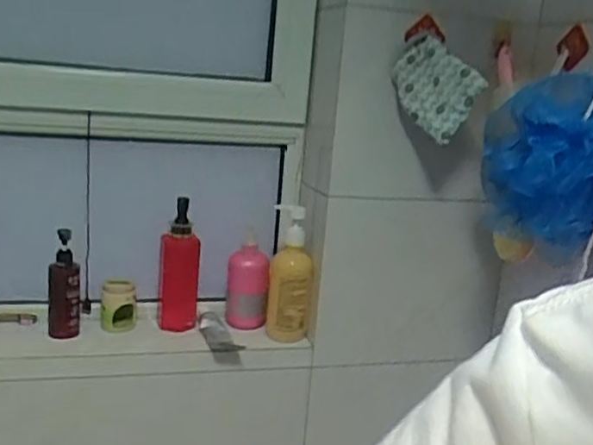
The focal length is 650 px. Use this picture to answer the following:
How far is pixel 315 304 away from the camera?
1.086 m

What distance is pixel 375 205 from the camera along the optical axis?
3.516 feet

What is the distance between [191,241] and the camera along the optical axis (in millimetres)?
1094

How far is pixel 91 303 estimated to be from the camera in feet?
3.738

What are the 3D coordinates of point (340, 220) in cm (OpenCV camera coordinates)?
(6.9, -0.3, 104.3)

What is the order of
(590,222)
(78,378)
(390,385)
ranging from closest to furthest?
(590,222) → (78,378) → (390,385)

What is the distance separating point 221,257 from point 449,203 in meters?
0.413

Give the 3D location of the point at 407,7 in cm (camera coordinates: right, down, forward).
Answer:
(18.1, -35.2, 108.0)

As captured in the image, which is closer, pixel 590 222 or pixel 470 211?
pixel 590 222

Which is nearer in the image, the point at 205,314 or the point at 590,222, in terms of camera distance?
the point at 590,222

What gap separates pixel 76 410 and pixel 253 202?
457mm

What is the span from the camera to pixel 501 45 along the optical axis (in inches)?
40.45

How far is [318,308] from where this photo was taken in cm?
108.9

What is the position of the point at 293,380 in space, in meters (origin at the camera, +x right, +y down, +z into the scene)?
(-0.005, 0.267, 1.108)

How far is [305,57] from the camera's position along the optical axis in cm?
105.9

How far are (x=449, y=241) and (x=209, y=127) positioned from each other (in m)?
0.451

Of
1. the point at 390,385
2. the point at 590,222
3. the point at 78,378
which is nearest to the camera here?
the point at 590,222

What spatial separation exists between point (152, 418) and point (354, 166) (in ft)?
1.741

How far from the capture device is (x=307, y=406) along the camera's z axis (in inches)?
43.93

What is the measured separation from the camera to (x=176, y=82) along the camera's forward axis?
3.610 feet

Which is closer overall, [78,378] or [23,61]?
[78,378]

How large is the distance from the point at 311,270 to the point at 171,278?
0.812ft

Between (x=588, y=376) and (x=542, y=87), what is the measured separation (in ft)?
2.577
